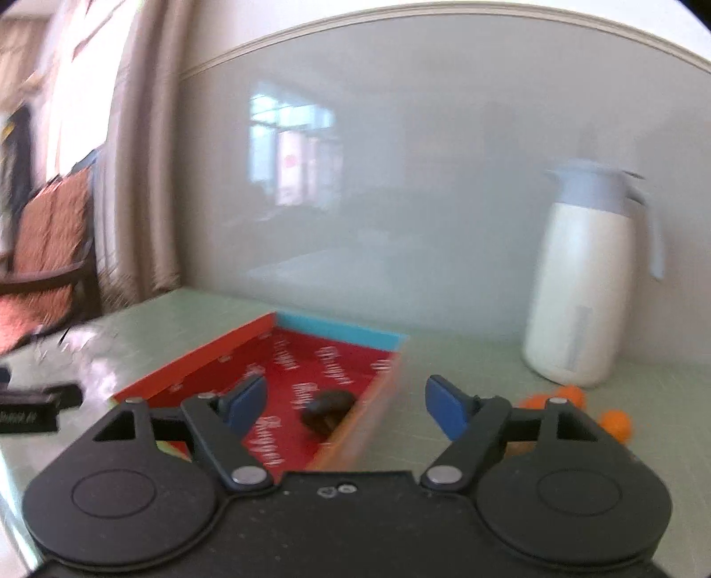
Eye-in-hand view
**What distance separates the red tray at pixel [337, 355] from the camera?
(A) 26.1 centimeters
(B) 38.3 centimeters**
(B) 38.3 centimeters

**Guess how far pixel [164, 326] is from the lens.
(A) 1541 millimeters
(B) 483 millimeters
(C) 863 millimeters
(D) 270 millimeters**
(B) 483 millimeters

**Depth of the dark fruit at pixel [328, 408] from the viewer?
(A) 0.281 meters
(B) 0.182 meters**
(A) 0.281 meters

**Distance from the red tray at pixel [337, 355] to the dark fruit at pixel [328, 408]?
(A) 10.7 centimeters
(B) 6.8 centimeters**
(A) 10.7 centimeters

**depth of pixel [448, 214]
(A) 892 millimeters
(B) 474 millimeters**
(B) 474 millimeters

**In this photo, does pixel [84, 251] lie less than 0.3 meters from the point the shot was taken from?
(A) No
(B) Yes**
(A) No

